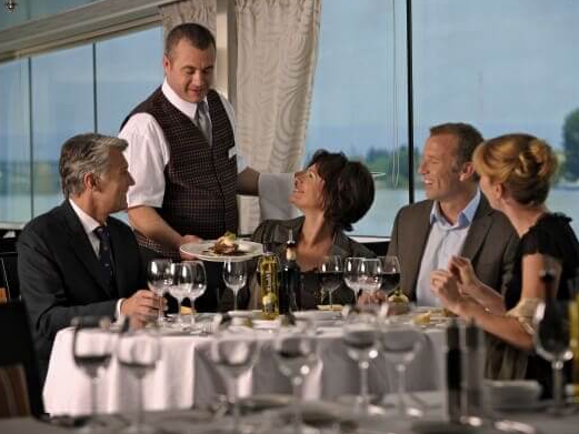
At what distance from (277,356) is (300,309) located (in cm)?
214

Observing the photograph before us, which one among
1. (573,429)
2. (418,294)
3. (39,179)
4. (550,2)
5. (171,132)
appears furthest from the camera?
(39,179)

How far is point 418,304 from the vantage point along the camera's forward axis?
4.75m

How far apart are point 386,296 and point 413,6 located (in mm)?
4535

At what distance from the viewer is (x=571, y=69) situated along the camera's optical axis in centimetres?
768

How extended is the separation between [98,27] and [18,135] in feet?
9.22

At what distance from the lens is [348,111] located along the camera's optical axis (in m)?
9.27

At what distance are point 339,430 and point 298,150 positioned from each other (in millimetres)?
6683

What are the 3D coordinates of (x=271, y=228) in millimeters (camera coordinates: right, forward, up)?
(-77, 5263, -48)

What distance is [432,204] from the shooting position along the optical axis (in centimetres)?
484

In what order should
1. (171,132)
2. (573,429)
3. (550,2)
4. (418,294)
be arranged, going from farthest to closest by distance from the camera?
1. (550,2)
2. (171,132)
3. (418,294)
4. (573,429)

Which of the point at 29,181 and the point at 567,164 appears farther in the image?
the point at 29,181

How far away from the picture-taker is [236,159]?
6.07m

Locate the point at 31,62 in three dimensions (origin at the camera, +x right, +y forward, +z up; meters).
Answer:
(-3.00, 14.13, 1.80)

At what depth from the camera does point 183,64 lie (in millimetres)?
5548

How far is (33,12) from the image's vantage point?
41.7 feet

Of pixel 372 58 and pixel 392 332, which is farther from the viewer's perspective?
pixel 372 58

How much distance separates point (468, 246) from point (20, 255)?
1.66 m

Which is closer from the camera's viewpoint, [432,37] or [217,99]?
[217,99]

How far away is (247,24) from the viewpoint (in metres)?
9.38

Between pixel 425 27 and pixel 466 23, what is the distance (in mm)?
296

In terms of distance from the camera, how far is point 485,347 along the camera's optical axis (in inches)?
149

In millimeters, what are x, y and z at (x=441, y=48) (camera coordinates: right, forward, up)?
(1077, 8569, 1195)
